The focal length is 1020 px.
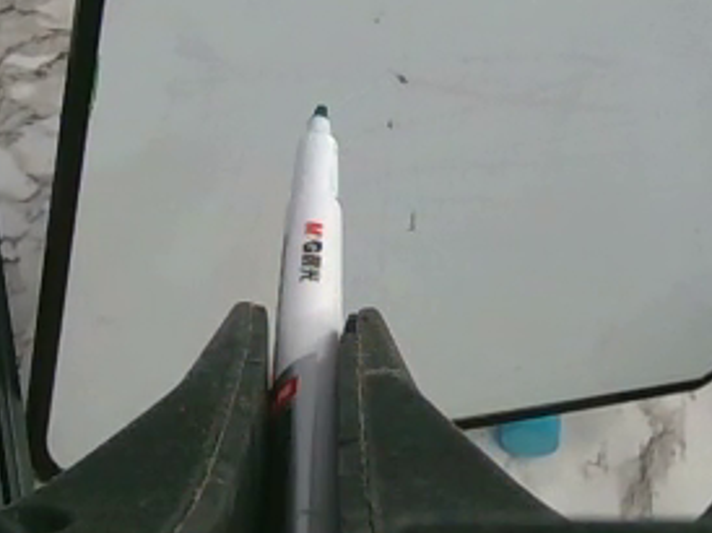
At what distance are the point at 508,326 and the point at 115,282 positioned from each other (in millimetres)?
146

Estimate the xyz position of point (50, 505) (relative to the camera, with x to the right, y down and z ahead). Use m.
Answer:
(-0.024, 0.019, 0.081)

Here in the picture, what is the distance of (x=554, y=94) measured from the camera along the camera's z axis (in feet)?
1.033

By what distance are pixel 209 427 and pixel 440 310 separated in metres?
0.238

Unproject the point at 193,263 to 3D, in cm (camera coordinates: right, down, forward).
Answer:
(-4.4, -0.1, 27.8)

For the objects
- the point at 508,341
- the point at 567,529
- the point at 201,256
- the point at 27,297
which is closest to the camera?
the point at 567,529

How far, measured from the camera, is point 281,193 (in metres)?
0.281

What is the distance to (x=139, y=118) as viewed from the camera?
0.249 m

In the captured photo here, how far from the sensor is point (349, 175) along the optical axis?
0.952 feet

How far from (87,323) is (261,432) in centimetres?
17.8

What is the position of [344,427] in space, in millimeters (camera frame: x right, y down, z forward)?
(-1, 16, 102)

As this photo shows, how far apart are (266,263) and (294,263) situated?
0.487 ft

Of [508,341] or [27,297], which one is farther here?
[508,341]

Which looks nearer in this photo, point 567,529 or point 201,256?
point 567,529

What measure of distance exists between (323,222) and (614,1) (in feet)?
0.641

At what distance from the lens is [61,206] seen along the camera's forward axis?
249mm

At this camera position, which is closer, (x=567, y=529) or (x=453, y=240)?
(x=567, y=529)

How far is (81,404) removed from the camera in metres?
0.281

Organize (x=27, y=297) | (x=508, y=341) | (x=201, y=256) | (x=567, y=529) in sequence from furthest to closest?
(x=508, y=341) → (x=27, y=297) → (x=201, y=256) → (x=567, y=529)

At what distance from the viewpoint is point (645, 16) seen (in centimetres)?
31.9

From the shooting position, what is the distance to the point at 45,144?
341mm

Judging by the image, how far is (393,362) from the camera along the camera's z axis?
12.4 centimetres
